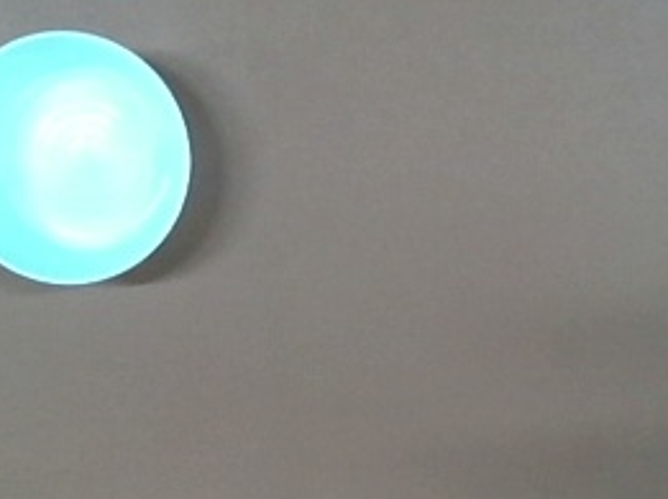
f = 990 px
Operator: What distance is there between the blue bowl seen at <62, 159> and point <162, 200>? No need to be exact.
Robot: Around 6cm
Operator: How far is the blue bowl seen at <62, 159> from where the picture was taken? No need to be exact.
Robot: Around 51cm
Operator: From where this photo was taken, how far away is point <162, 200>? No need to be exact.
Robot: Around 50cm
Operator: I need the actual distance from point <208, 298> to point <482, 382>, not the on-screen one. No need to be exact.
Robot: Around 15cm
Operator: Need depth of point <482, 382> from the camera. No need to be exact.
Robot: Around 53cm
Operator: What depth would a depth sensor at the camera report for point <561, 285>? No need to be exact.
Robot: Around 52cm
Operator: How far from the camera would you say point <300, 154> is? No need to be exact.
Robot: Around 52cm
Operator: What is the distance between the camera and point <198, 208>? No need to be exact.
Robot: Around 52cm
